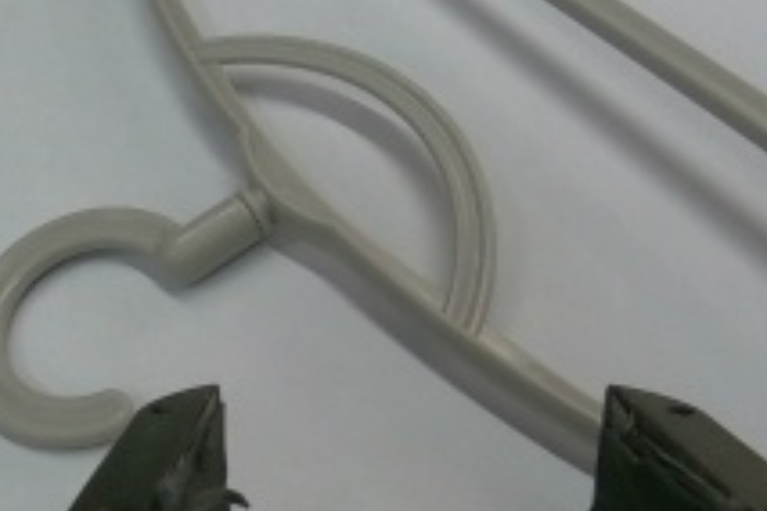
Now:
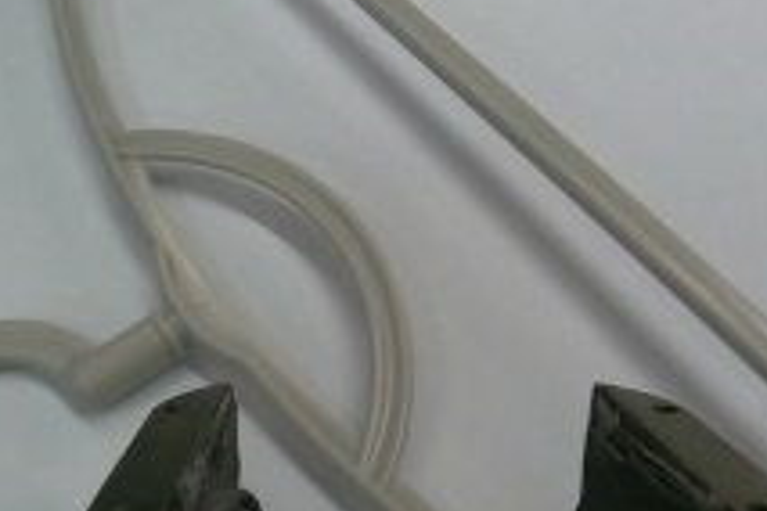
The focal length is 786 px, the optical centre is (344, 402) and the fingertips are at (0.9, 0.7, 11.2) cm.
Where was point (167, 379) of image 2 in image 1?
[252, 257]
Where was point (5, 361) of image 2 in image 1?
[97, 245]
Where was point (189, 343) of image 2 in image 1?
[274, 218]
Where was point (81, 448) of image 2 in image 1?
[171, 320]
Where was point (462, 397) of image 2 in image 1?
[548, 259]
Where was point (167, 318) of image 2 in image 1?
[253, 194]
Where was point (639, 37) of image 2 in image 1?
out of view
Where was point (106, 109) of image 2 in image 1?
[184, 20]
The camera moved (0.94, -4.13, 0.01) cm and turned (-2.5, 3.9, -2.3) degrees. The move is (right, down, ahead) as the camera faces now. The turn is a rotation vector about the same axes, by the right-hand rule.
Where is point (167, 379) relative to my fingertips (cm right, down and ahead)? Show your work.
Same point in image 1: (252, 257)
Lens distortion: small
Corrected for the turn = (252, 257) rotated by (2.5, -3.9, 2.3) degrees = (203, 215)
Parallax in y = 215 − 379 = -164 px
Pixels from centre = 215 − 402 = -187 px
Depth = (focal length × move down − pixels from centre × move ahead) ÷ parallax = (786 × (-4.13) − (-187) × 0.01) ÷ (-164) = (-3246.18 − (-1.87)) ÷ (-164) = -3244.31 ÷ (-164) = 19.8 cm
Right of the camera = (x − centre x) × depth ÷ focal length = (167 − 344) × 19.8 ÷ 786 = -4.5 cm
Down from the camera = (y − centre y) × depth ÷ focal length = (379 − 402) × 19.8 ÷ 786 = -0.6 cm
From the fingertips = (right, down, depth) − fingertips = (-4.5, -0.6, 19.8) − (0.9, 0.7, 11.2) = (-5.4, -1.3, 8.6) cm
If I closed now, would that point be between the fingertips? no
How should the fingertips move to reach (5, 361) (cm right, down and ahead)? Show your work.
Same point in image 1: (97, 245)
Lens distortion: small
Corrected for the turn = (97, 245) rotated by (2.5, -3.9, 2.3) degrees = (41, 193)
Parallax in y = 193 − 361 = -168 px
Pixels from centre = 193 − 402 = -209 px
Depth = (focal length × move down − pixels from centre × move ahead) ÷ parallax = (786 × (-4.13) − (-209) × 0.01) ÷ (-168) = (-3246.18 − (-2.09)) ÷ (-168) = -3244.09 ÷ (-168) = 19.3 cm
Right of the camera = (x − centre x) × depth ÷ focal length = (5 − 344) × 19.3 ÷ 786 = -8.3 cm
Down from the camera = (y − centre y) × depth ÷ focal length = (361 − 402) × 19.3 ÷ 786 = -1.0 cm
From the fingertips = (right, down, depth) − fingertips = (-8.3, -1.0, 19.3) − (0.9, 0.7, 11.2) = (-9.2, -1.7, 8.1) cm
If I closed now, would that point be between the fingertips? no
